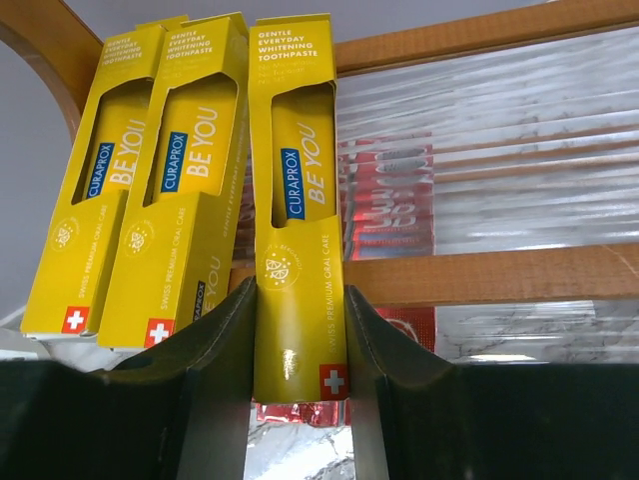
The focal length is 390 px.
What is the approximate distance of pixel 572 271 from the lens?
14.6 cm

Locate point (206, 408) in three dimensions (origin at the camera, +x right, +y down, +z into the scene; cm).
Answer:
(-1.9, 2.6, 6.2)

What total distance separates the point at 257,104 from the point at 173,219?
0.185 ft

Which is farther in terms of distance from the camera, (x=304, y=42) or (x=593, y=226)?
(x=593, y=226)

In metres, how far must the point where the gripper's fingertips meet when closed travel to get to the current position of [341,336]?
0.03

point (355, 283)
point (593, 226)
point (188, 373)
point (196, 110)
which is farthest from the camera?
point (593, 226)

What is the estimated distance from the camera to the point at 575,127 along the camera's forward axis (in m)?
0.33

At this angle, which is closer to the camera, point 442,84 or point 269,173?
point 269,173

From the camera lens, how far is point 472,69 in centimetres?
19.3

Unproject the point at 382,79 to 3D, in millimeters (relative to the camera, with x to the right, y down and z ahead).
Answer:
(31, -85, 201)

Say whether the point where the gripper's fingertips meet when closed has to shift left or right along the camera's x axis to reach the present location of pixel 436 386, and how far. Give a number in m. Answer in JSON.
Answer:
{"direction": "right", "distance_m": 0.018}

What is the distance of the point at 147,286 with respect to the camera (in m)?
0.15

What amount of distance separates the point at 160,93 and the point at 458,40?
0.480 feet

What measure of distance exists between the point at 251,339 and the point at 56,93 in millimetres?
180

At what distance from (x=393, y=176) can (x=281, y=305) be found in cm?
18.1

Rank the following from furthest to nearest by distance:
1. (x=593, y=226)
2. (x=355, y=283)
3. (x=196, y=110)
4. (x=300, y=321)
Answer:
(x=593, y=226) > (x=196, y=110) > (x=355, y=283) > (x=300, y=321)

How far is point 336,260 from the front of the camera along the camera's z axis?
0.14 m

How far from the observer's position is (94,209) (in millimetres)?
168

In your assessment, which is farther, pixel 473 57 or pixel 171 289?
pixel 473 57

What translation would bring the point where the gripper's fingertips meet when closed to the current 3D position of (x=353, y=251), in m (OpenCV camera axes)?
(0.028, -0.014, 0.121)

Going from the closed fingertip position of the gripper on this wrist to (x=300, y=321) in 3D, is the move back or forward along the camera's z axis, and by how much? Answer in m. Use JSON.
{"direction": "back", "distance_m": 0.022}

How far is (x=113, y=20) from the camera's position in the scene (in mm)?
234

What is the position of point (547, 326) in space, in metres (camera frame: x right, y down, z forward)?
(0.164, 0.059, 0.282)

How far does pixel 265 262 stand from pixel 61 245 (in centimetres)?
9.7

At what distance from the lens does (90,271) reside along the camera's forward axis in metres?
0.16

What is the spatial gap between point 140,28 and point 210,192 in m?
0.12

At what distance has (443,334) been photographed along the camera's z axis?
29.8 cm
